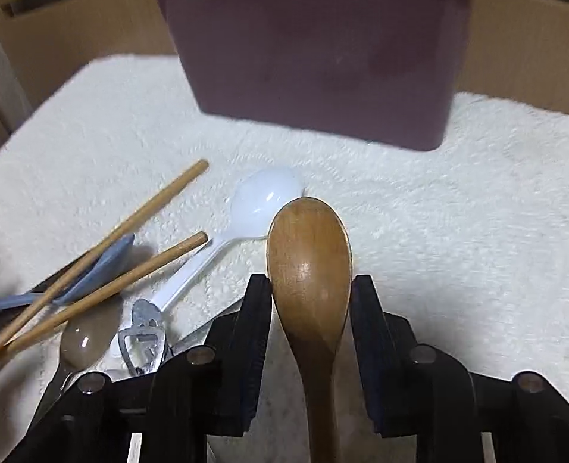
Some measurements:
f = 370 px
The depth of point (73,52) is 37.2 centimetres.
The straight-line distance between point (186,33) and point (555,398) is 24.3 centimetres.
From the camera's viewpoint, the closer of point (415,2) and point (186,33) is point (415,2).
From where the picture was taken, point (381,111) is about 19.0 centimetres away.
